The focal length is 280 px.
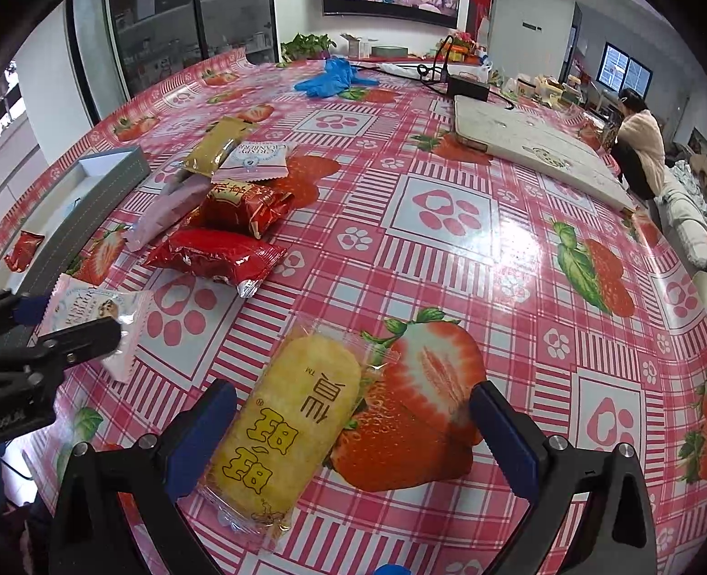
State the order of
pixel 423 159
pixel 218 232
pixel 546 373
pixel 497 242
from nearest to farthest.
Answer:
pixel 546 373 → pixel 218 232 → pixel 497 242 → pixel 423 159

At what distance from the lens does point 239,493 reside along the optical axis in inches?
2.84

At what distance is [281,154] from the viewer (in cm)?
18.8

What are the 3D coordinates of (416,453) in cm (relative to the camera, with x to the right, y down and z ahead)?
(2.5, 6.6, 9.6)

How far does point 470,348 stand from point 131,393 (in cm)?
17.4

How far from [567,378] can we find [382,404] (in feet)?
0.332

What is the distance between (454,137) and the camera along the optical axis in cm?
25.2

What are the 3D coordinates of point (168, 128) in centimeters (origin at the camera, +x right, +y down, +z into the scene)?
(-28.0, -24.7, 30.7)

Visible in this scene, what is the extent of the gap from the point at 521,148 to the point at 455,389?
0.262 meters

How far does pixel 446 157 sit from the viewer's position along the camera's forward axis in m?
0.222

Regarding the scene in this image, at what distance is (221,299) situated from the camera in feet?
0.448

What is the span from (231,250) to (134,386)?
90 millimetres

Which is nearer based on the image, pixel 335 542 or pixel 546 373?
pixel 335 542

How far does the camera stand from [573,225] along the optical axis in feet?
0.589

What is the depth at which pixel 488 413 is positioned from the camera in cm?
8.7

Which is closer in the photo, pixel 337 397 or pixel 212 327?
pixel 337 397

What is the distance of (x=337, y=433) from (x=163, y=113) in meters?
0.579

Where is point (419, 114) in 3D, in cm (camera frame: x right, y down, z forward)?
(7.9, -20.7, 28.4)

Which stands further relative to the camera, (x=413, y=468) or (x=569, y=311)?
(x=569, y=311)

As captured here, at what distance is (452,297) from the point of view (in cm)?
13.8

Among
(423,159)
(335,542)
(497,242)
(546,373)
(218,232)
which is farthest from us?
(423,159)

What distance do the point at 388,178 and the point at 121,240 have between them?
0.218m

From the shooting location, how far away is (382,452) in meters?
0.097
